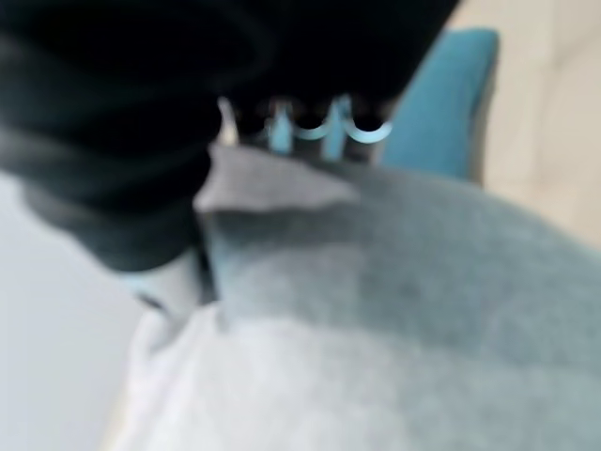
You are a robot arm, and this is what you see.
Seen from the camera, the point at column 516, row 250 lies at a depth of 9 cm.
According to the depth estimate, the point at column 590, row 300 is 8 cm from the camera.
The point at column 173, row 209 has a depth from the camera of 7 cm.
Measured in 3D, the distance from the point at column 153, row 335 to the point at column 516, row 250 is 11 cm.
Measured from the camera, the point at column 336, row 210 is 9 cm away.
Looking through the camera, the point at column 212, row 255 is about 8 cm away.
